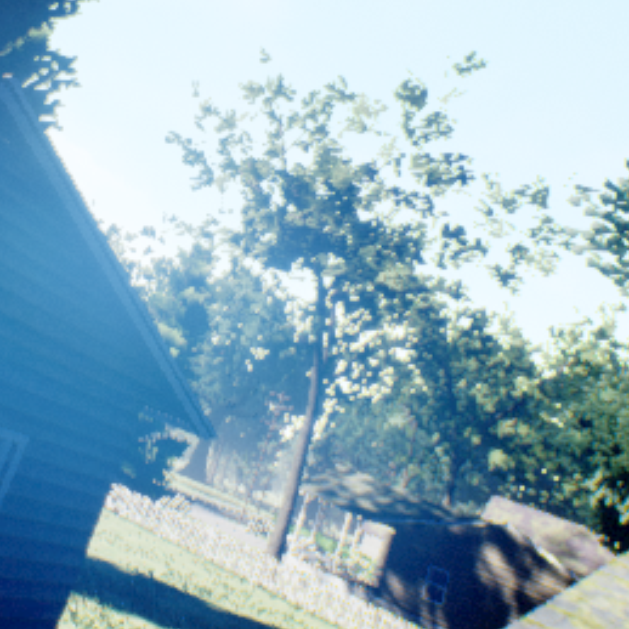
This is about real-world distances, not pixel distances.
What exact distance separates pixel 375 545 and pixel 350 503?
40034mm

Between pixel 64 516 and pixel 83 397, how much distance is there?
62.2 inches

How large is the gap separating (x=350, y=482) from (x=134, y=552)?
20.9 meters

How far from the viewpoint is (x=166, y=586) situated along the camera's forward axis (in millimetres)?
25676

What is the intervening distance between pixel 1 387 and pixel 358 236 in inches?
1092

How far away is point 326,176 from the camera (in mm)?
32925

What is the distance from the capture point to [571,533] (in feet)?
272

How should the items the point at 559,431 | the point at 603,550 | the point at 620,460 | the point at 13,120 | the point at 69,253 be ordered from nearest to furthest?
1. the point at 13,120
2. the point at 69,253
3. the point at 620,460
4. the point at 559,431
5. the point at 603,550

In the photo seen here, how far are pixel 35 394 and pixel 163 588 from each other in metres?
17.8

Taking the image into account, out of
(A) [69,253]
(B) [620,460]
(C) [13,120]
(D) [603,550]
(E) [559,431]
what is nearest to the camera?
(C) [13,120]

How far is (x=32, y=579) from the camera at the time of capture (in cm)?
1000

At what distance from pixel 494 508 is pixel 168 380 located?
7810 cm

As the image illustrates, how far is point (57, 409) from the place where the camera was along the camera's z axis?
9.63m

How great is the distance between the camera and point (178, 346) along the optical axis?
47.6 meters

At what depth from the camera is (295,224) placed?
38708mm

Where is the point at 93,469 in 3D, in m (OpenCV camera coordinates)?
(-3.06, 2.07, 10.62)

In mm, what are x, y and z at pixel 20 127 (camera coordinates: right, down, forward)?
(-2983, -1875, 7283)

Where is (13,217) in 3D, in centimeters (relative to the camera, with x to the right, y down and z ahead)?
(-338, -106, 816)

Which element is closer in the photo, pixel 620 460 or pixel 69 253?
pixel 69 253

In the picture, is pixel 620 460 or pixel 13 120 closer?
pixel 13 120

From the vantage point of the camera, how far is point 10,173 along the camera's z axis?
797cm

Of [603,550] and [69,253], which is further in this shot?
[603,550]

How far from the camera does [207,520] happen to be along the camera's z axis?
199ft
